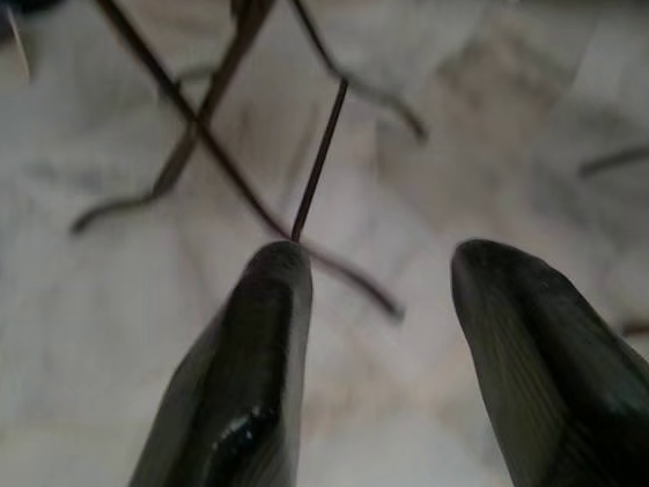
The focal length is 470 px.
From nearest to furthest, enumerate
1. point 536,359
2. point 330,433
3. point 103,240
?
1. point 536,359
2. point 330,433
3. point 103,240

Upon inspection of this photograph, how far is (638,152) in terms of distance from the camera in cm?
99.3

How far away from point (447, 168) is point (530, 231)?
0.201m

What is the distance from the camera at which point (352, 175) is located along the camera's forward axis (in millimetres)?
929

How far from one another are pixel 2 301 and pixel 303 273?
0.910 metres

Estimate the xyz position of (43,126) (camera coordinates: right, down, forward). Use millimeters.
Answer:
(-590, -245, 990)

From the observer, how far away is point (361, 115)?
3.375 ft

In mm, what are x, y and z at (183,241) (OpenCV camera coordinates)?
(-257, -4, 858)

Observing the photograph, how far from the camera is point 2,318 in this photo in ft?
2.611

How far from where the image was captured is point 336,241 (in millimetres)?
850

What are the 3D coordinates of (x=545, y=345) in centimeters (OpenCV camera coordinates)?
(2.9, 1.4, 6.2)

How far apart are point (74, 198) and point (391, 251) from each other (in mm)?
608

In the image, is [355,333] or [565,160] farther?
[565,160]

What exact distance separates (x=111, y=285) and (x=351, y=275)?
419mm

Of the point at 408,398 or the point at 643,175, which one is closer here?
the point at 408,398

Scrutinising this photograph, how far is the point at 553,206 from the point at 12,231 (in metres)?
1.017

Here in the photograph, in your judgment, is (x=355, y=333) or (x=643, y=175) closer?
(x=355, y=333)

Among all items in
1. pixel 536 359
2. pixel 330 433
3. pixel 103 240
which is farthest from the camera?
pixel 103 240

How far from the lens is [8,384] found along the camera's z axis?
0.731m

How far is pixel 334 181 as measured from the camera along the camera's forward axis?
92.2 cm

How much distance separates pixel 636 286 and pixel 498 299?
92.4 centimetres

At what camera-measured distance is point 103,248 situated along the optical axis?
85.4cm

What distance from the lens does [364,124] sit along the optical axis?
101.2 cm
